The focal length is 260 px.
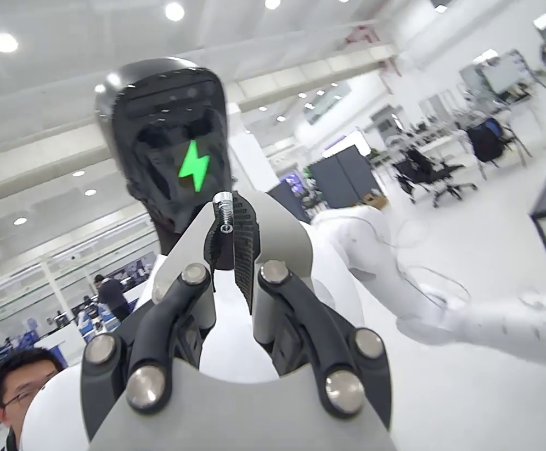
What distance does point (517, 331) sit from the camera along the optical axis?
1.391 ft

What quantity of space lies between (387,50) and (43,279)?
10.170m

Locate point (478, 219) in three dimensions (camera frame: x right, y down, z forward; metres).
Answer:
(2.316, -0.063, 3.111)

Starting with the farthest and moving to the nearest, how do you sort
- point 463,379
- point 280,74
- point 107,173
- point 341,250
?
point 280,74 > point 107,173 > point 463,379 > point 341,250

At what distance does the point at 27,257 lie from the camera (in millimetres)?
5336

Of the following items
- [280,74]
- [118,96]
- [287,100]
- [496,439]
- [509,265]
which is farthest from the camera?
[287,100]

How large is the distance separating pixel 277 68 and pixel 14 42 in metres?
4.857

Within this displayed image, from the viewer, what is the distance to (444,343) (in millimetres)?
548

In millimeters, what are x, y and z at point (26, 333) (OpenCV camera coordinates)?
(-5075, 2242, 4858)

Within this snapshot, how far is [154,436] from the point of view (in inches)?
1.99

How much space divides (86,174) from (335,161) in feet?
16.135

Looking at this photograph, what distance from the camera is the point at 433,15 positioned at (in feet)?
18.901

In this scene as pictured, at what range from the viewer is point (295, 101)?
6695mm

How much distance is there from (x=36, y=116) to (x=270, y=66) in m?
4.654

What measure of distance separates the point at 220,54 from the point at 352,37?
3847mm

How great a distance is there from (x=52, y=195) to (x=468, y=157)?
7.994 meters

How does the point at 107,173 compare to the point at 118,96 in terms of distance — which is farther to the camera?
the point at 107,173

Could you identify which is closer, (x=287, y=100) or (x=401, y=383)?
(x=401, y=383)

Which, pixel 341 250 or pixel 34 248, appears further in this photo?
pixel 34 248

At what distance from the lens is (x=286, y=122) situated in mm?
6882

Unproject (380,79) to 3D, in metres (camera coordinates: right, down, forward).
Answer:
(2.889, -3.991, 7.133)

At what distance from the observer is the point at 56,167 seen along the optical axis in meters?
3.967

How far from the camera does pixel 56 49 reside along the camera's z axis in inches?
116.12
